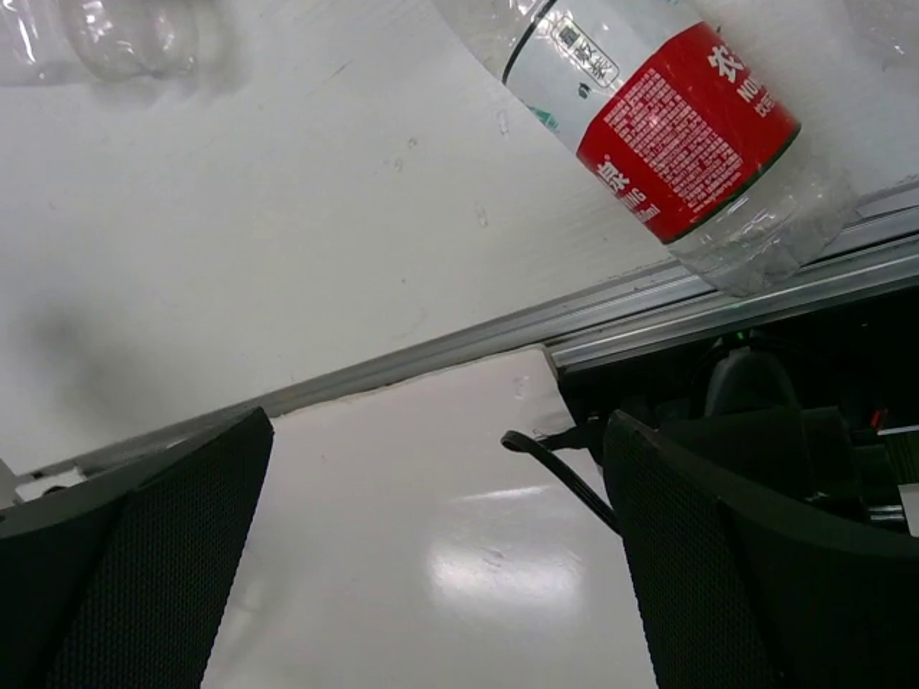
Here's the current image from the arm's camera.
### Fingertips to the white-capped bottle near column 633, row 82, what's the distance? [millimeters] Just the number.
130

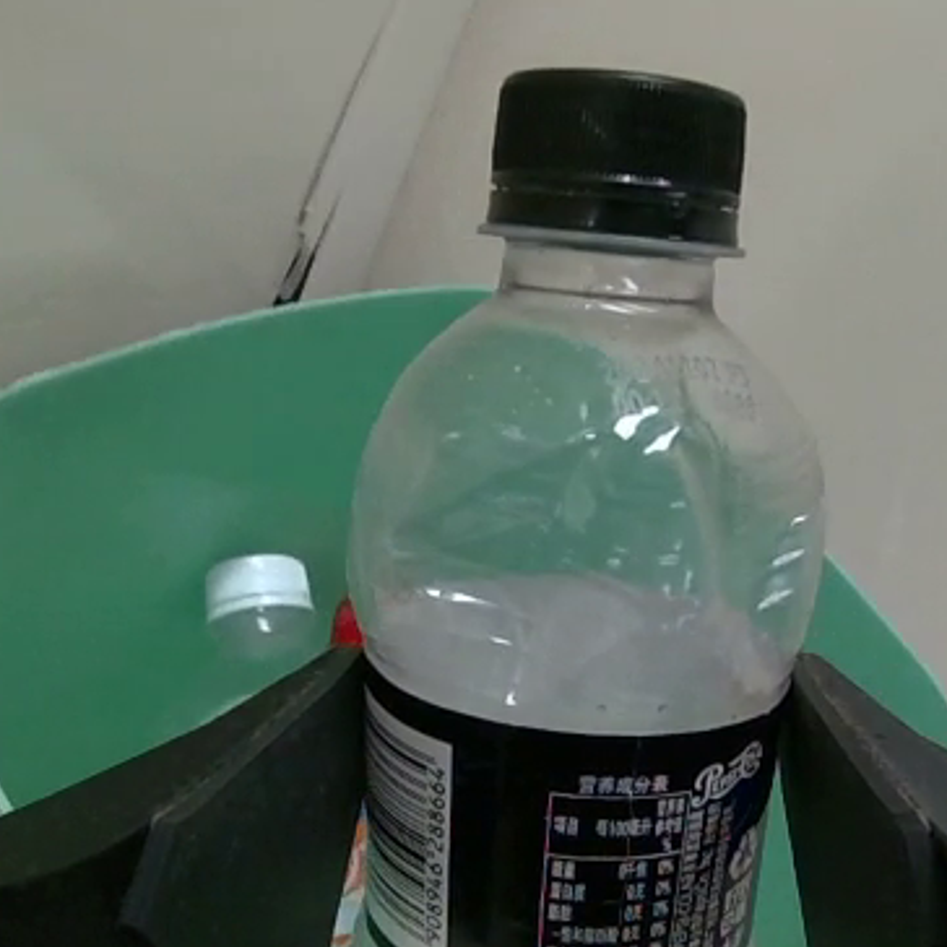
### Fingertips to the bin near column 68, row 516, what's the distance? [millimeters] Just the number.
141

